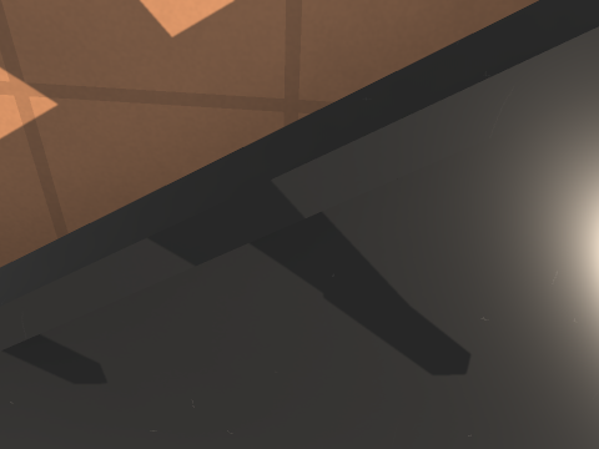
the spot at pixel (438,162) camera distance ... 8.3 cm.
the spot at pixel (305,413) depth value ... 12.4 cm.
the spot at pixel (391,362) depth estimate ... 11.2 cm.
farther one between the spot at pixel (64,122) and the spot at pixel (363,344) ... The spot at pixel (363,344).
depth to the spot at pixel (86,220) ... 9.6 cm.
